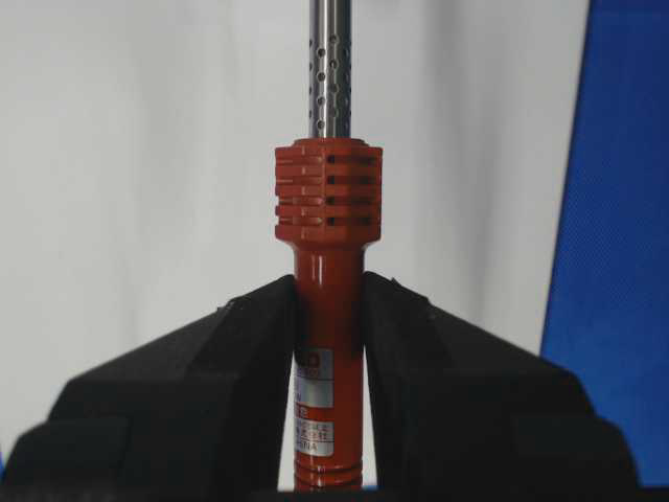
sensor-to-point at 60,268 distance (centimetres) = 24.8
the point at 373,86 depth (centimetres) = 24.4
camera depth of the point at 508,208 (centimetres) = 27.4
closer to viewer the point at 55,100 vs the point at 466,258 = point at 55,100
